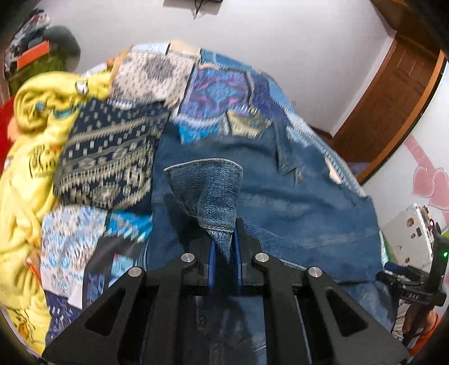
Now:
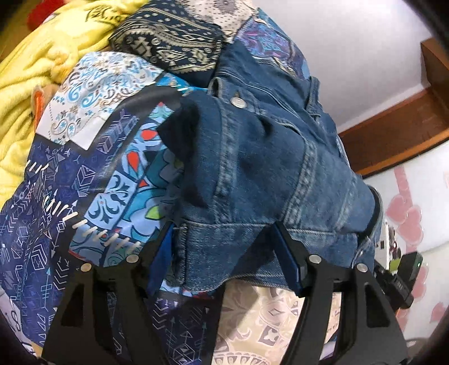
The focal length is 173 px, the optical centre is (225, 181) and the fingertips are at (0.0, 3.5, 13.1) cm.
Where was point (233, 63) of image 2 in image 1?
[161, 179]
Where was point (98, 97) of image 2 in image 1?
[70, 259]
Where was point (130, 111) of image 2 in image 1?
[96, 271]
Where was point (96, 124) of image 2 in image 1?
[78, 291]
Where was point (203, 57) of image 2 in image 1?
[138, 175]
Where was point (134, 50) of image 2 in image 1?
[76, 202]
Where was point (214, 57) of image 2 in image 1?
[148, 170]
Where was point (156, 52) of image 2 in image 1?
[92, 199]
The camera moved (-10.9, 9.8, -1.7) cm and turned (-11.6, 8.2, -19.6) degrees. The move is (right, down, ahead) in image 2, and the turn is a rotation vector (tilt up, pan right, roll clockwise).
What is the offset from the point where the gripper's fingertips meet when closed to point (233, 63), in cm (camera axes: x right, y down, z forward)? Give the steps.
Same point in image 1: (161, 179)
Lens distortion: noticeable, but triangulation still works here
Without the rotation = (161, 179) rotated by (11.6, -8.2, 19.6) degrees = (140, 114)
Shift in x = 140 − 233 = -93 px
Pixels from centre = 140 − 225 = -85 px
Depth = (focal length × move right − pixels from centre × move ahead) / shift = (173 × (-10.9) − (-85) × (-1.7)) / (-93) = (-1885.7 − 144.5) / (-93) = -2030.2 / (-93) = 21.8 cm
Right of the camera ≈ 1.2 cm
Down from the camera ≈ -17.8 cm
From the fingertips = (right, down, depth) − fingertips = (1.2, -17.8, 21.8) − (0.0, 3.5, 13.1) = (1.2, -21.3, 8.7) cm
Between the fingers? no
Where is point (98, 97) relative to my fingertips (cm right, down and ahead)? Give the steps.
Same point in image 1: (70, 259)
Lens distortion: too large to triangulate
Depth ≈ 14.4 cm
Right of the camera ≈ -14.9 cm
Down from the camera ≈ -9.8 cm
From the fingertips = (right, down, depth) − fingertips = (-14.9, -9.8, 14.4) − (0.0, 3.5, 13.1) = (-14.9, -13.3, 1.3) cm
Between the fingers? no
